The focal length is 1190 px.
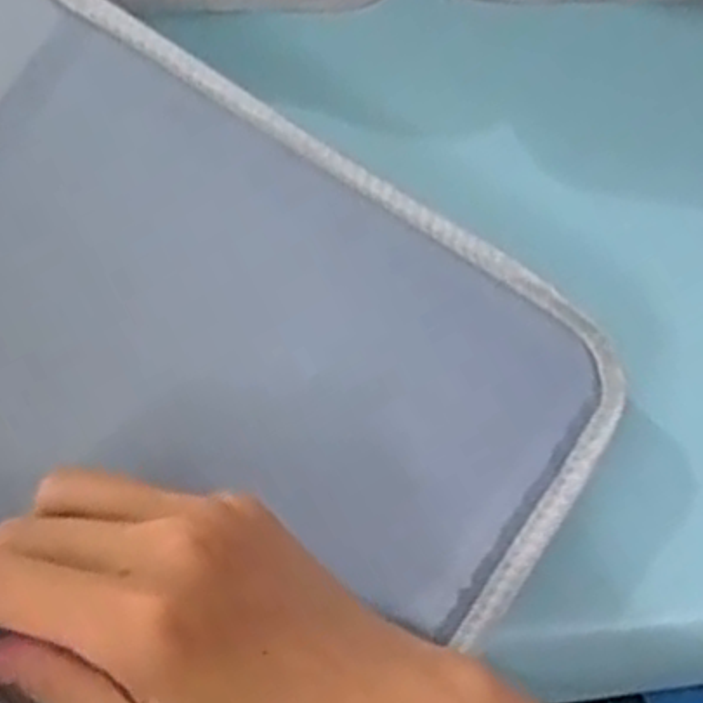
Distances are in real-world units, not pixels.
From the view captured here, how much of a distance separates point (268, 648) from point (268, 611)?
0.034ft

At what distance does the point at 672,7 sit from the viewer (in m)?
0.520

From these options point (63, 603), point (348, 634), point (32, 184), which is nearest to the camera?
point (63, 603)

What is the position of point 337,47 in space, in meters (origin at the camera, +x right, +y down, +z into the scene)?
(-0.007, -0.121, 0.497)

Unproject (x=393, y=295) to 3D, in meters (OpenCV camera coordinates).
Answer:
(0.014, -0.019, 0.424)

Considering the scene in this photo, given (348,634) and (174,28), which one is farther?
(174,28)

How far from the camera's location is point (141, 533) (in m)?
0.311

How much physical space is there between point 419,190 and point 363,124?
3.5 centimetres

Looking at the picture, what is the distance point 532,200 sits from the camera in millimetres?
492

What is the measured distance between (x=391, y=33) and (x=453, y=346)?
0.487 feet

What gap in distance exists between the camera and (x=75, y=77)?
0.438 meters

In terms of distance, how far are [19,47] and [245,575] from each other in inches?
9.03

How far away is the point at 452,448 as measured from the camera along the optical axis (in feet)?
1.347

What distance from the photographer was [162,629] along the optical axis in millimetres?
293

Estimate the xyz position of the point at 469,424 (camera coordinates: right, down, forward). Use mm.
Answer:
(40, 25, 414)

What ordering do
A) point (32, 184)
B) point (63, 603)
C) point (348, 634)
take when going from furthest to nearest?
point (32, 184) > point (348, 634) > point (63, 603)

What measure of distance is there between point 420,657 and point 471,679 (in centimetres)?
1.6

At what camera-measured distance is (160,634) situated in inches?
11.55

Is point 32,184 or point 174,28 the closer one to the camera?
point 32,184

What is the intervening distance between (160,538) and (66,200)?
0.164 metres

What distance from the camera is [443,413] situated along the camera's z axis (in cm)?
41.3

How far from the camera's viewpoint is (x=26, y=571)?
0.305m
